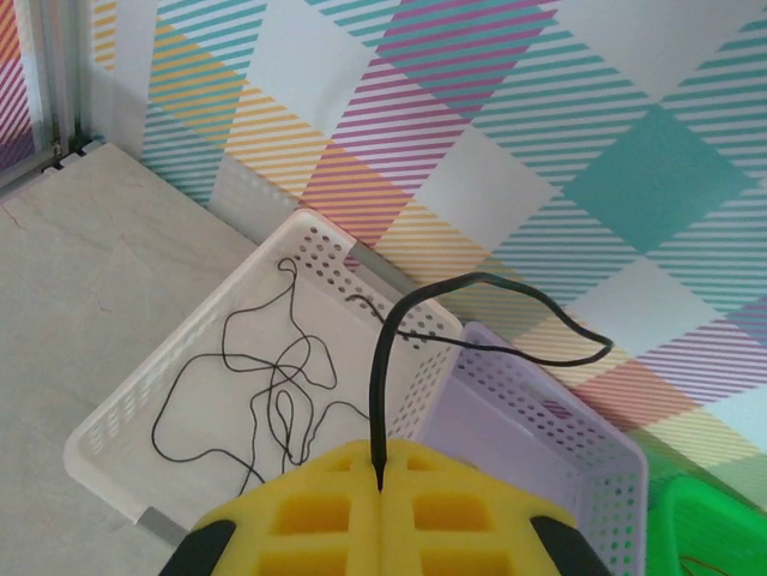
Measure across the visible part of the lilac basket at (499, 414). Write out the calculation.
Actual span ≈ 25.9 cm
Opposite edges: (427, 377), (645, 513)
Apparent span = √((645 − 427)² + (513 − 377)²) = 257 px
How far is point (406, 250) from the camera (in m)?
0.463
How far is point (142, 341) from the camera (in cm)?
41.3
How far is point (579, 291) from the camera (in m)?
0.420
